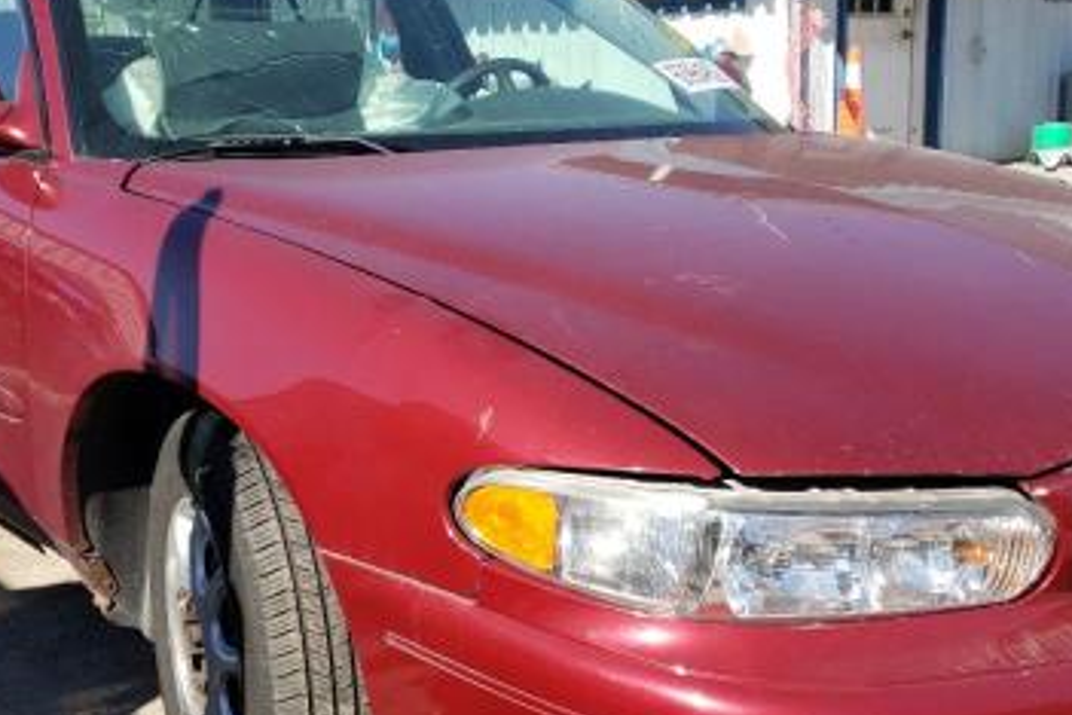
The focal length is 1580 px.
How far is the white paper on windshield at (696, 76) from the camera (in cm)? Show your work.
Opposite edges: (653, 66), (738, 86)
Real size ≈ 18.8 cm
Size in pixels = √((738 - 653)² + (86 - 66)²) = 87 px
Depth = focal length × real size / size in pixels = 1580 × 18.8 / 87 = 341.4 cm
